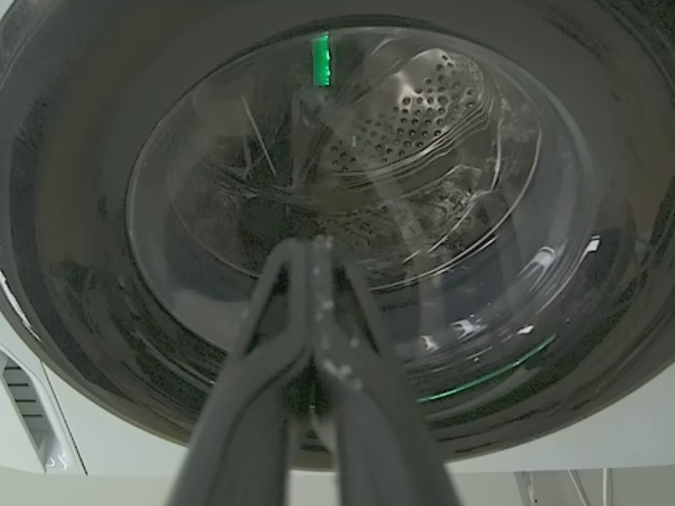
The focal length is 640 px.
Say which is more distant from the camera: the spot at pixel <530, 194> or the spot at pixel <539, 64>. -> That's the spot at pixel <530, 194>.
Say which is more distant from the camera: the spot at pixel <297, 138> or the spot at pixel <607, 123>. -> That's the spot at pixel <297, 138>.
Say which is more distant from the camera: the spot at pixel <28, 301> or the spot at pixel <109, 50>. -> That's the spot at pixel <28, 301>.
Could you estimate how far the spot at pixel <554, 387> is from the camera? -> The depth is 0.497m.
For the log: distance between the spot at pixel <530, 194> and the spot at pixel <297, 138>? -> About 0.160m, straight-line.
